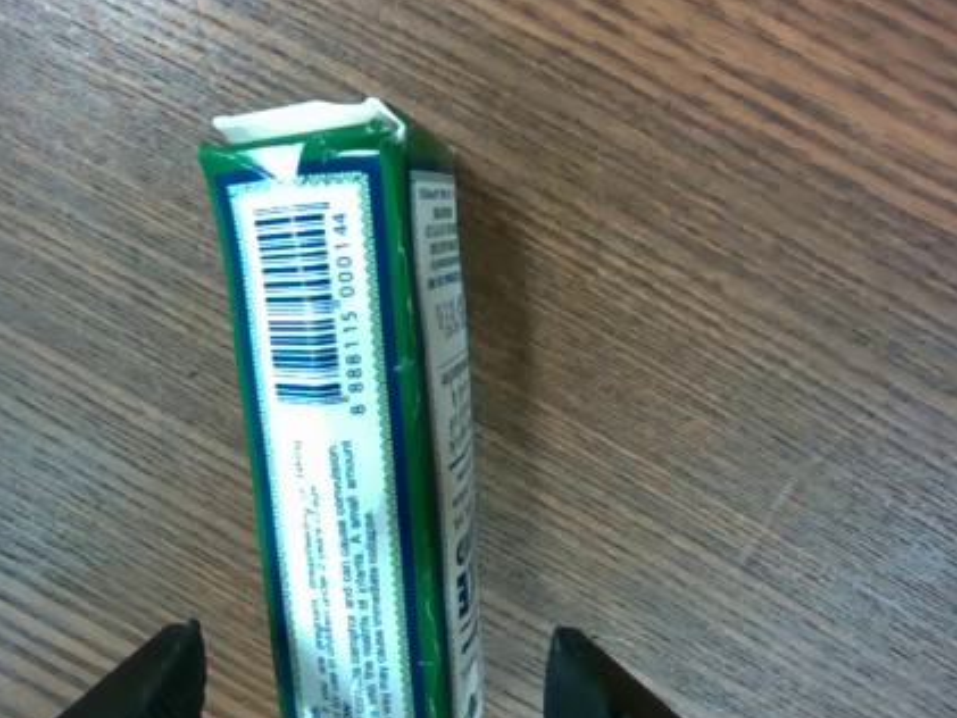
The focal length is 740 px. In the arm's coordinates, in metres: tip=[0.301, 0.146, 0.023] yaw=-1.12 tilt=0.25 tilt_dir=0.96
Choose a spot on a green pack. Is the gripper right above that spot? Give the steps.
Green pack: at (330, 176)
Where the gripper would land: (373, 653)
Offset right in the image ≈ -0.005 m
Offset up in the image ≈ 0.060 m
Image right, in the arm's axes = (cos(yaw), sin(yaw)) = (cos(-1.12), sin(-1.12)) = (0.436, -0.900)
Image up, in the arm's axes = (-sin(yaw), cos(yaw)) = (0.900, 0.436)
Move = offset right · image right + offset up · image up = -0.005 · (0.436, -0.900) + 0.060 · (0.900, 0.436) = (0.052, 0.031) m
New position = tip + move = (0.301, 0.146) + (0.052, 0.031) = (0.353, 0.177) m
Length of the move = √(0.052² + 0.031²) = 0.061 m
Lined up (within 0.02 m)? 0.061 ≥ 0.02, so no
